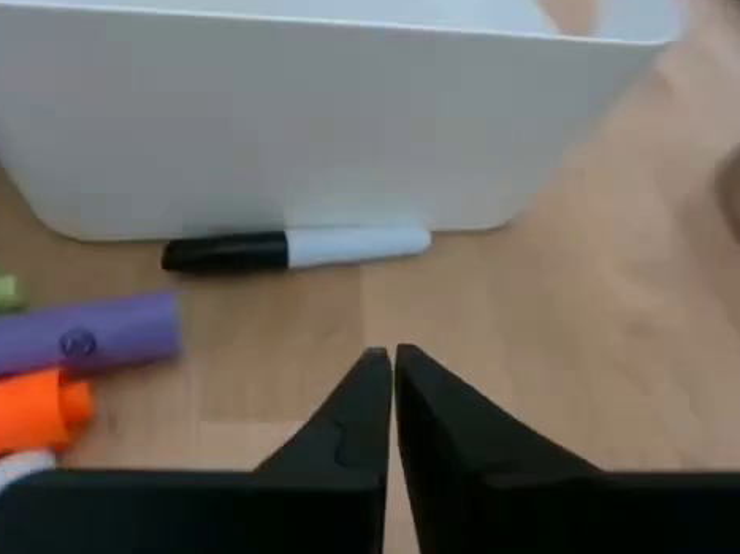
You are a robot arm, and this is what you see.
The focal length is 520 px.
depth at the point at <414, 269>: 18.4 cm.
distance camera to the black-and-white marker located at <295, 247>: 16.6 cm.
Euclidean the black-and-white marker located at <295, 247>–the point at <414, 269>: 4.4 cm.
